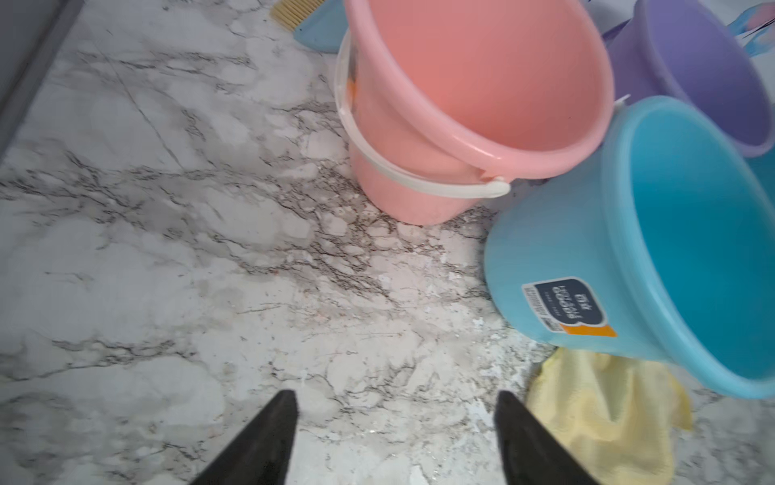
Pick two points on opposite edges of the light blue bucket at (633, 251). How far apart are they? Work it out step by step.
Actual span: about 19.6 cm
Edges: (620, 354), (691, 107)
Apparent span = sqrt((691 - 620)^2 + (354 - 107)^2) = 257 px
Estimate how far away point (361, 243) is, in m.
0.314
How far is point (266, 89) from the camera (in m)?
0.329
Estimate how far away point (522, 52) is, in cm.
25.5
